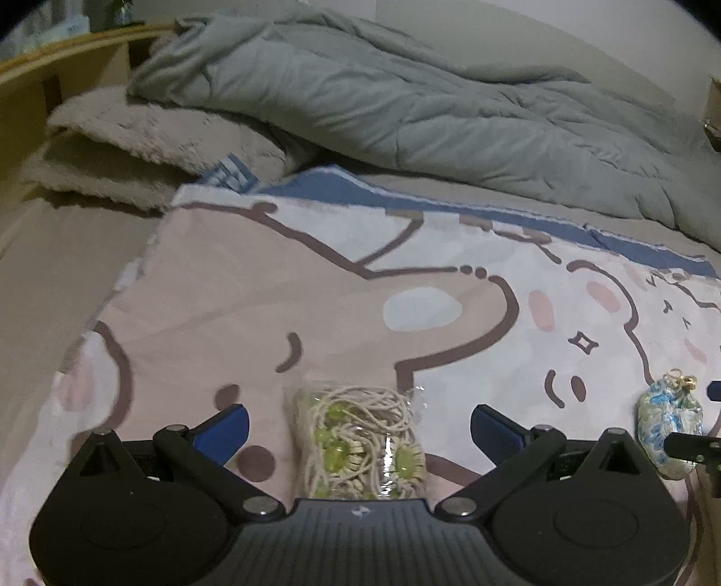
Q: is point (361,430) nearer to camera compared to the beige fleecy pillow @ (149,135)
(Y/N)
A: Y.
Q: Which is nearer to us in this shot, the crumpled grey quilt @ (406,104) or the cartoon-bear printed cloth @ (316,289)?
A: The cartoon-bear printed cloth.
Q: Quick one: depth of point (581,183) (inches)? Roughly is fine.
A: 19 in.
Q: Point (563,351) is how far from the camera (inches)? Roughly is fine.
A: 10 in.
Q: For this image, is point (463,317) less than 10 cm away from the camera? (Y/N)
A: N.
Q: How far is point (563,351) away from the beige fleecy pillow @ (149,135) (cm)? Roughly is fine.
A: 53 cm.
